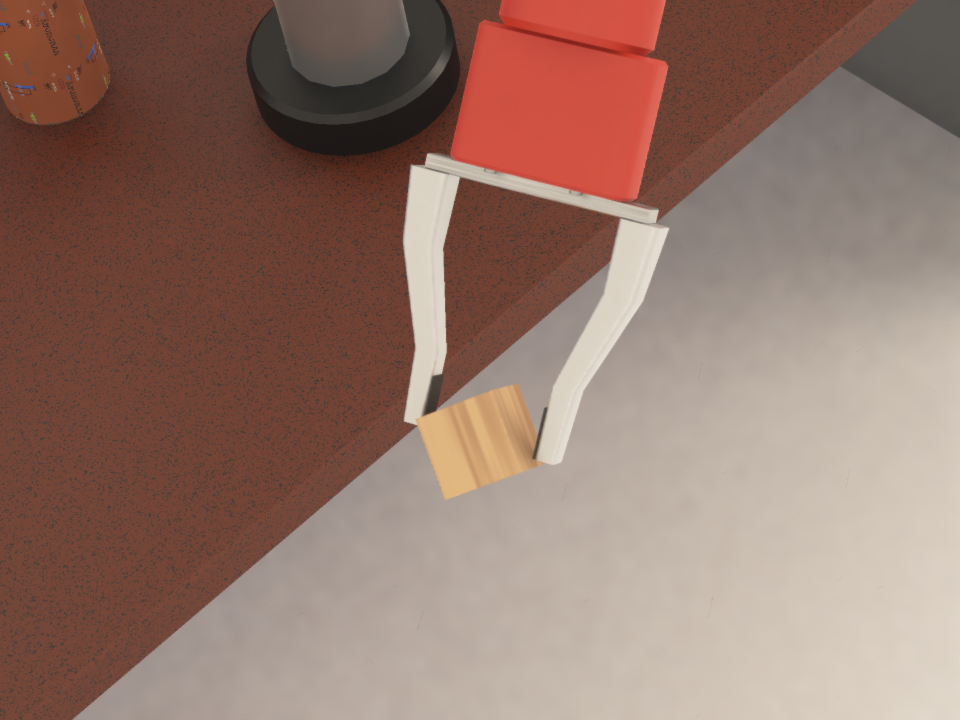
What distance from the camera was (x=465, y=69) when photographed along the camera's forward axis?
52.67 inches

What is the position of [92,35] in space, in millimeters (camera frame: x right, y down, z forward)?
(-231, -193, 1335)

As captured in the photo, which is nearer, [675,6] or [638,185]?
[638,185]

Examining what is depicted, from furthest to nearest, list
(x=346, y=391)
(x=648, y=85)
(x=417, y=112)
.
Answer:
(x=417, y=112), (x=346, y=391), (x=648, y=85)

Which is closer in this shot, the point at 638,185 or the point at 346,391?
the point at 638,185

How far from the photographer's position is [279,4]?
1262 millimetres

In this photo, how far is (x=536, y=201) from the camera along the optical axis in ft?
4.16

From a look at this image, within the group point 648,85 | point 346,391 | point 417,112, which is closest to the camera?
point 648,85

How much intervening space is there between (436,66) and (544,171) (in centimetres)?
48.9

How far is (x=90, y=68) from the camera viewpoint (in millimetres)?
1337

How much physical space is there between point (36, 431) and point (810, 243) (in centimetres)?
96.2

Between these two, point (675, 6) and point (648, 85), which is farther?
point (675, 6)

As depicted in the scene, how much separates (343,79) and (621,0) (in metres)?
0.51

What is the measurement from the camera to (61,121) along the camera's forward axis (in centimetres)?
134.8

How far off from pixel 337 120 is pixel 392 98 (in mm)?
34

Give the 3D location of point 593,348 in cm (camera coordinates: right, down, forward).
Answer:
(4.2, -0.4, 82.5)

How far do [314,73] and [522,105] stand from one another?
1.610 ft

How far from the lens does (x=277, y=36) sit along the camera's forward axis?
1.32 metres

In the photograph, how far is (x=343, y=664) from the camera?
1810mm

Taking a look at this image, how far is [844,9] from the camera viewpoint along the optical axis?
1327 millimetres

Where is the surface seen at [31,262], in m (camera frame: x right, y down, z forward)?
(-0.258, -0.056, 1.291)

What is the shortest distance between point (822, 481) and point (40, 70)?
810mm

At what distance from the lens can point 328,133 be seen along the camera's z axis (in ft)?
4.23
